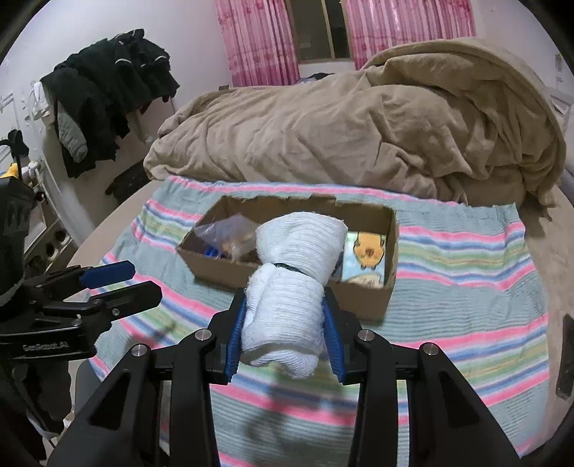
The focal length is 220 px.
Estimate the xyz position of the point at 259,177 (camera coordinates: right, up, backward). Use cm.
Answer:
(-5.6, 13.0, -48.6)

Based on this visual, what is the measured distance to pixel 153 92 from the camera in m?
1.188

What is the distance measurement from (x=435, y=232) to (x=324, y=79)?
54.1cm

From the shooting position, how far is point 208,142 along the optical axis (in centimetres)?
53.8

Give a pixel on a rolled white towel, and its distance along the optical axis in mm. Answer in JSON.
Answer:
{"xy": [291, 284], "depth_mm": 100}

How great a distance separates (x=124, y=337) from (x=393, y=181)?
497 mm

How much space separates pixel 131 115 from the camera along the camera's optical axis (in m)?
1.167

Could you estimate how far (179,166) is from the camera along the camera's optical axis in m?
0.642

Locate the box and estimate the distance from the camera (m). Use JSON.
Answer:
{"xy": [359, 304], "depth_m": 0.195}

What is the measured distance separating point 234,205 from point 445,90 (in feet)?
1.466

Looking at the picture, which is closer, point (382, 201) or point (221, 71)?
point (382, 201)

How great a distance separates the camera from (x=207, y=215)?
31.1cm

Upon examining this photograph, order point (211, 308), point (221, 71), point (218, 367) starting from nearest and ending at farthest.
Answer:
point (218, 367) → point (211, 308) → point (221, 71)

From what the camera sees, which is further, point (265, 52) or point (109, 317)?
point (265, 52)

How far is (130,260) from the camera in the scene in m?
0.354

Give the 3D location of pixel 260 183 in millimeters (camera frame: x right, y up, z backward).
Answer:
(-47, 106, -439)

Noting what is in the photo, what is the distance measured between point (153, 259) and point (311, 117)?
0.406 meters

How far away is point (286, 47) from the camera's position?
190.6 cm

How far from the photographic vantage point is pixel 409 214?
1.026ft
